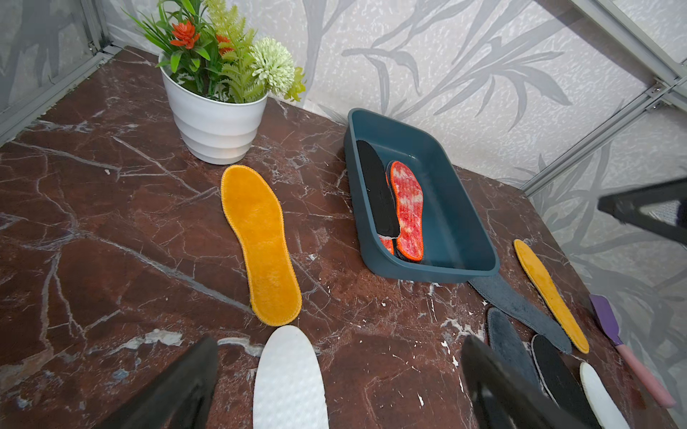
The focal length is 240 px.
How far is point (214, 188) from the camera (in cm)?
34.9
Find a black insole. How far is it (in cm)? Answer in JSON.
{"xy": [380, 197], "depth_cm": 43.8}
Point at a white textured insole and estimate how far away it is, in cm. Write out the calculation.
Pixel: (290, 405)
Endpoints: (256, 377), (321, 377)
Size in the image = 321 - 256 = 65 px
Actual size ≈ 6.8 cm
Distance from the camera = focal length · actual size / size in the image = 240 · 6.8 / 65 = 25.1 cm
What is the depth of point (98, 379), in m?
0.20
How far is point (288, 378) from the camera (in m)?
0.25
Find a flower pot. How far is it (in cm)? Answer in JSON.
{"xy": [218, 127], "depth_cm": 31.0}
